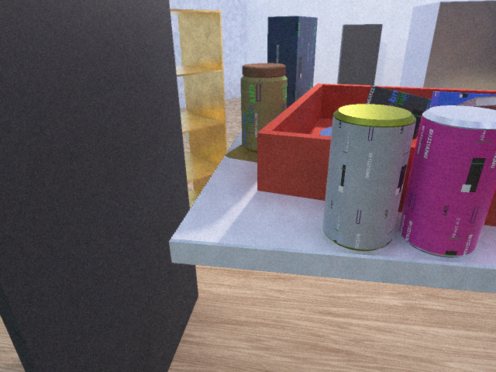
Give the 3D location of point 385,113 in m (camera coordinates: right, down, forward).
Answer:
(0.112, -0.059, 0.275)

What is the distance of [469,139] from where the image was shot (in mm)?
251

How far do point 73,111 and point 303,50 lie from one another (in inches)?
17.51

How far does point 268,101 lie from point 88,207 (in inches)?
12.95

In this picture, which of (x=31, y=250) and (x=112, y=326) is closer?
(x=31, y=250)

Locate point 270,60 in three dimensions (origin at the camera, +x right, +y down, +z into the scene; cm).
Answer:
(4.6, -25.1, 66.9)

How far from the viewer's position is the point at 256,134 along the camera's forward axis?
1.756 feet

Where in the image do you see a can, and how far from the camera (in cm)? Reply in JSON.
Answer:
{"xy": [450, 180], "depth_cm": 26.8}

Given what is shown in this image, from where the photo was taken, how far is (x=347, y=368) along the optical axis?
0.928m

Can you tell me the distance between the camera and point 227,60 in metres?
4.267

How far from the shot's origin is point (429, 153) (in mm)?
274

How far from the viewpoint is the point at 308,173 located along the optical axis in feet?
1.282

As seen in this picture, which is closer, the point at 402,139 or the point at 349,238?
the point at 402,139

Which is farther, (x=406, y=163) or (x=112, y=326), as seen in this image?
(x=112, y=326)

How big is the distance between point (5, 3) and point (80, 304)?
0.420 meters

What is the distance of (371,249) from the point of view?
30.3cm

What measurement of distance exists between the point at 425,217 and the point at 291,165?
155 millimetres

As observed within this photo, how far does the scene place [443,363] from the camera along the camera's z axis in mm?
937
